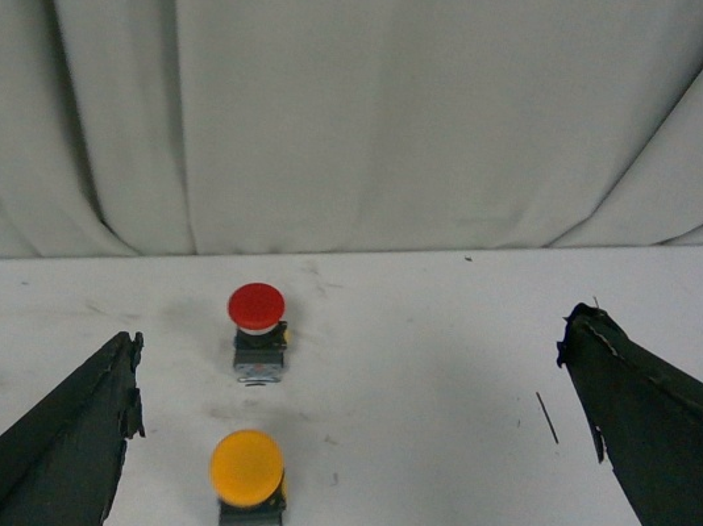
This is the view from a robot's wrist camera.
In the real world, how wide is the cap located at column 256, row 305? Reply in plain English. That'd be about 1.5 inches.
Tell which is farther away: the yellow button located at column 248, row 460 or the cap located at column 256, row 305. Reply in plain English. The cap, I'd say.
